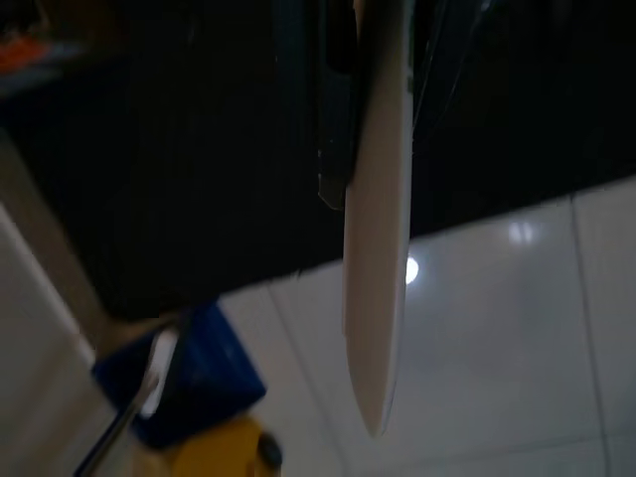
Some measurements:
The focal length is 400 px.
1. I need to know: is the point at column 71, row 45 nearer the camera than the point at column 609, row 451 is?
yep
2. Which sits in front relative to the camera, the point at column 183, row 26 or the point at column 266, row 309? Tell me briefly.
Going with the point at column 183, row 26.
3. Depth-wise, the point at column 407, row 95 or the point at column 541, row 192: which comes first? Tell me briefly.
Closer: the point at column 407, row 95
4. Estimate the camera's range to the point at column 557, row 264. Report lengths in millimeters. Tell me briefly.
The depth is 669 millimetres.
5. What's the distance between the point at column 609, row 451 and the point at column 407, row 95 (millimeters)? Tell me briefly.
It comes to 1097 millimetres.
